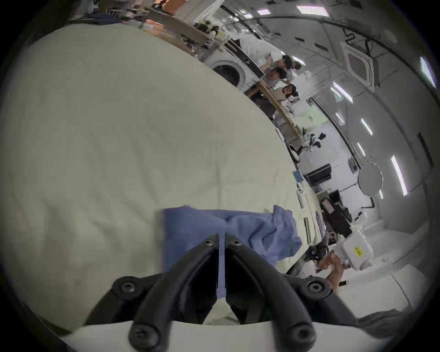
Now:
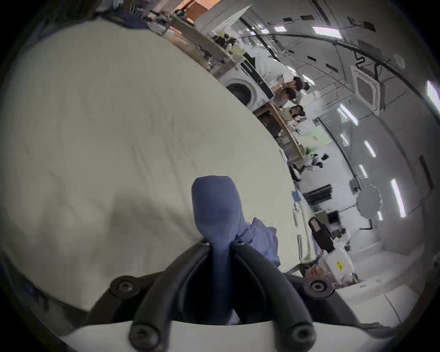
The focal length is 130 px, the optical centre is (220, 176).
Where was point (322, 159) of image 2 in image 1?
[320, 138]
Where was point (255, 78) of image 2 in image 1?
[242, 57]
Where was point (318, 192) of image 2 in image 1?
[317, 173]
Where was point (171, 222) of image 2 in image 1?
[133, 218]
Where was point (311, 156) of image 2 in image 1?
[308, 136]
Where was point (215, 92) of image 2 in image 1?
[197, 69]
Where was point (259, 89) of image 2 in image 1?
[248, 68]
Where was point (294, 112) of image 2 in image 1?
[286, 92]
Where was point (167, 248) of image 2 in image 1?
[131, 254]
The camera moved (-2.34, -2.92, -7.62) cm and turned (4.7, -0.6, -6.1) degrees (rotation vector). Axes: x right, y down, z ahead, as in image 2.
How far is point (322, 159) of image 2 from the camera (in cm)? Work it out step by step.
Match in image 1: (320, 138)
Lens distortion: too large to triangulate
Depth ≈ 340.5 cm
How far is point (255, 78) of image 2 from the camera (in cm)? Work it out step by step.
Match in image 1: (242, 57)
Lens distortion: too large to triangulate
Depth ≈ 110.5 cm
